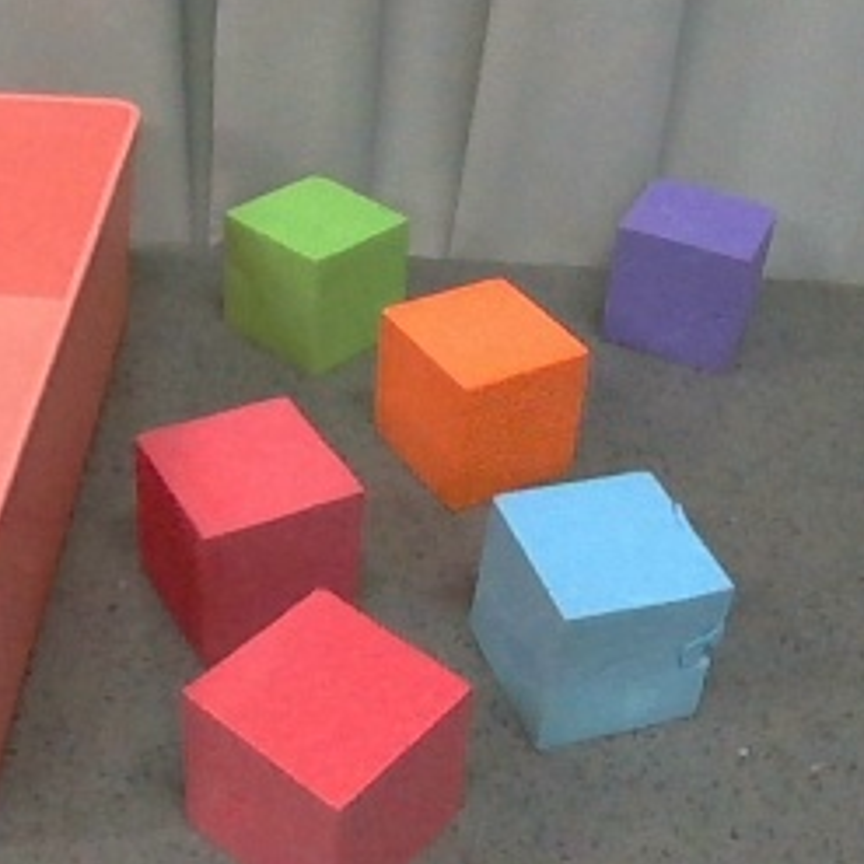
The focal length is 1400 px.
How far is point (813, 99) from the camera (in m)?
0.680
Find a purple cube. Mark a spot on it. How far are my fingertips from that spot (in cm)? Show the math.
Where the fingertips would meet: pixel (492, 637), depth: about 10.2 cm
Purple cube: pixel (690, 243), depth: about 62.8 cm
Ahead = object depth - fingertip depth = 62.8 - 10.2 = 52.6 cm
Right of the fingertips: about 14.2 cm
Down from the fingertips: about -8.2 cm
Distance = sqrt(ahead^2 + right^2 + down^2) = sqrt(52.6^2 + 14.2^2 + (-8.2)^2) = 55.1 cm
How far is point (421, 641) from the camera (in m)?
0.495
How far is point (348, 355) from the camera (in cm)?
64.4
